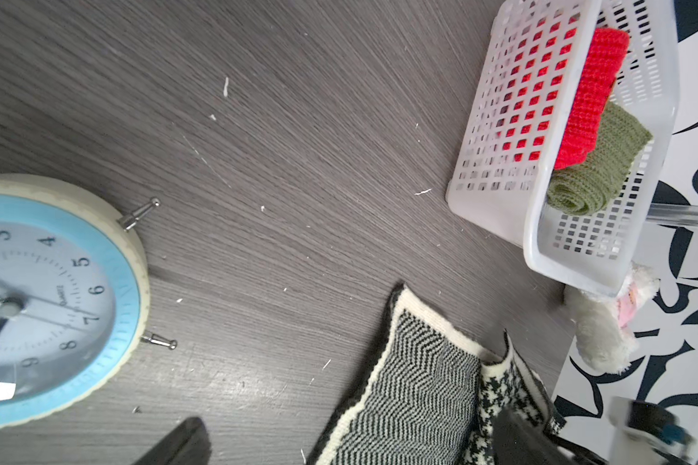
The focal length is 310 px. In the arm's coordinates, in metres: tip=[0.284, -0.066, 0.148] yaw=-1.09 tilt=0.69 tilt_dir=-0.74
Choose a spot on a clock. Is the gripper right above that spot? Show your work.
Clock: pixel (27, 292)
Where the gripper would land: (217, 306)
Offset right in the image: about -0.075 m
Offset up in the image: about 0.037 m
Image right, in the arm's axes = (cos(yaw), sin(yaw)) = (cos(-1.09), sin(-1.09)) = (0.462, -0.887)
Image up, in the arm's axes = (-sin(yaw), cos(yaw)) = (0.887, 0.462)
Move = offset right * image right + offset up * image up = -0.075 * (0.462, -0.887) + 0.037 * (0.887, 0.462) = (-0.002, 0.084) m
New position = tip + move = (0.284, -0.066) + (-0.002, 0.084) = (0.282, 0.018) m
Distance to move = sqrt((-0.002)^2 + 0.084^2) = 0.084 m
Lined up (within 0.02 m)? 0.084 >= 0.02, so no
